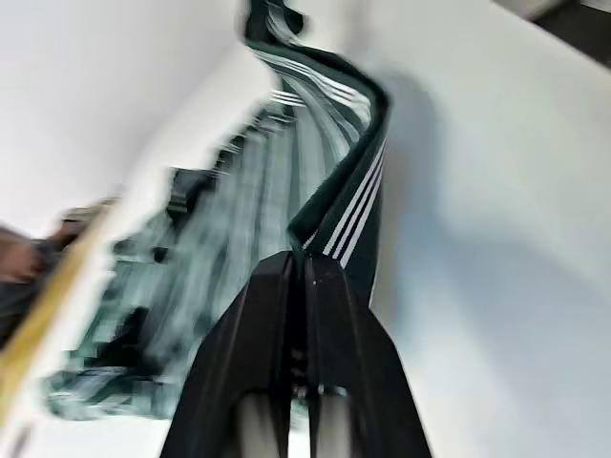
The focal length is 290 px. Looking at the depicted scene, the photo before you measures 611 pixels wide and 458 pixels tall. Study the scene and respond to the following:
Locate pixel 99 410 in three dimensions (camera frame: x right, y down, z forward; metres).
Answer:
(-0.165, 0.133, 0.229)

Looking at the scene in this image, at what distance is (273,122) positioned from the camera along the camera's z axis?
315 millimetres

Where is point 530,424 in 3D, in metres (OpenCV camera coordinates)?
(0.072, 0.058, 0.092)

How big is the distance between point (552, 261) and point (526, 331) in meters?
0.029

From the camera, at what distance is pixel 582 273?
4.03 inches

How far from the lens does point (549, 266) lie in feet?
0.359

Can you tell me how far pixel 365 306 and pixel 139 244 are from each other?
0.395 m

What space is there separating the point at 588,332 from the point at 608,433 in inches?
1.17

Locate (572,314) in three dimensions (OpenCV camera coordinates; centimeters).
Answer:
(9.2, 2.4, 9.9)

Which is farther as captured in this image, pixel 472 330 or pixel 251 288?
pixel 472 330

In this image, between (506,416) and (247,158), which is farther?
(247,158)

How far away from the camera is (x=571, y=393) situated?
3.55 inches

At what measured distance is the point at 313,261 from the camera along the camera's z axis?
0.260 feet

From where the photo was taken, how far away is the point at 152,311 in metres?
0.276

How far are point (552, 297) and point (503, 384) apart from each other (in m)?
0.036

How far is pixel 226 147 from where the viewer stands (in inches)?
14.92

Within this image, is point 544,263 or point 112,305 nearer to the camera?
point 544,263

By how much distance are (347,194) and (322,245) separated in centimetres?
2.7

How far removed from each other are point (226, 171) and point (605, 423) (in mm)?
351

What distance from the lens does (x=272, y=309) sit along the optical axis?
0.206 feet

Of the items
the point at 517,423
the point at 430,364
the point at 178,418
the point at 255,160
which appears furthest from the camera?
the point at 255,160

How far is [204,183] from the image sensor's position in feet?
1.214

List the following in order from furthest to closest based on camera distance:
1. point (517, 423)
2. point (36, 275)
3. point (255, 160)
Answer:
1. point (36, 275)
2. point (255, 160)
3. point (517, 423)
